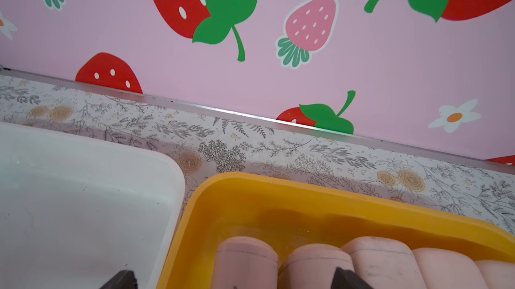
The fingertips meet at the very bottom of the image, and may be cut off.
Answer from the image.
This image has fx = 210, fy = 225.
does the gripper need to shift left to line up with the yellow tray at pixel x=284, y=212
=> Nope.
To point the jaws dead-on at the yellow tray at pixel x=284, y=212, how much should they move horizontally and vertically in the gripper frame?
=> 2.5 inches to the right and 3.1 inches down.
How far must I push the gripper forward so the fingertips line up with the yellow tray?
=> About 5.9 inches.
